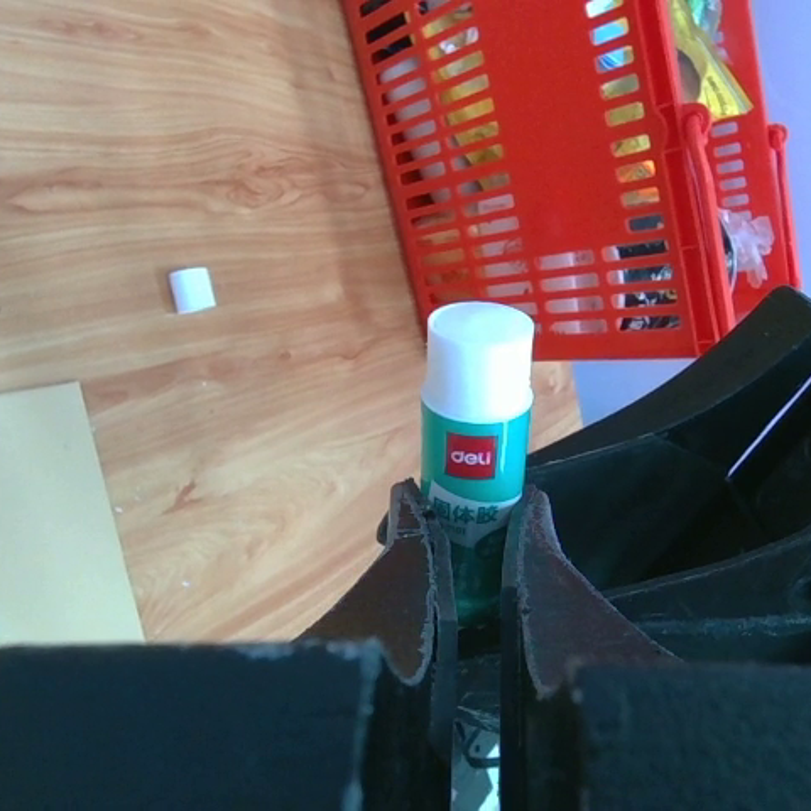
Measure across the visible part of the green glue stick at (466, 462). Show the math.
Real size ≈ 1.8 cm
Endpoints: (423, 462), (524, 464)
Size in pixels = √((524 - 423)² + (464 - 462)²) = 101 px
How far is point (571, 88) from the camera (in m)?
0.444
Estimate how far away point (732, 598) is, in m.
0.137
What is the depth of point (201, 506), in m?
0.391
